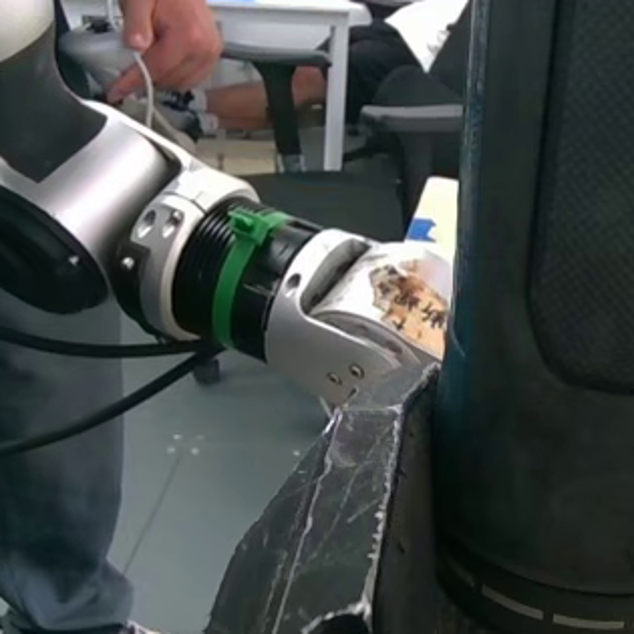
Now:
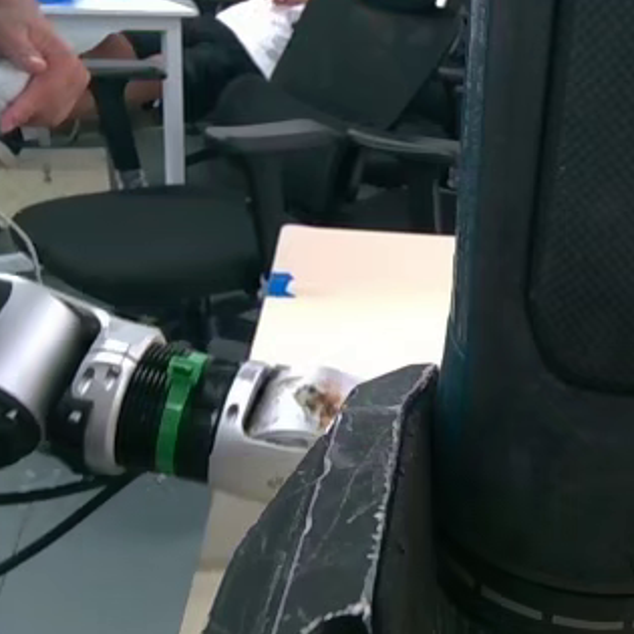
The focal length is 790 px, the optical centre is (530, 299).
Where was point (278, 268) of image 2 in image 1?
[421, 215]
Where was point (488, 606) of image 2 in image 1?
on the gripper
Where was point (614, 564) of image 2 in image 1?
on the gripper
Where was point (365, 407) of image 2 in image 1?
on the gripper
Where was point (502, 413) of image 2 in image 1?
on the gripper
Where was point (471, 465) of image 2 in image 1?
on the gripper
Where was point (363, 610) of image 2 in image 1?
on the gripper
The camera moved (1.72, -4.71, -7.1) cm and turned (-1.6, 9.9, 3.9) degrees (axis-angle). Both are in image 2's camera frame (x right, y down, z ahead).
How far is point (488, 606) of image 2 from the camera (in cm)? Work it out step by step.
Same point in image 1: it moves with the camera, so can't triangulate
Depth ≈ 8.5 cm
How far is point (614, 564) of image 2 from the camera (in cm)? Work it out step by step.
Same point in image 1: it moves with the camera, so can't triangulate
Depth ≈ 8.1 cm
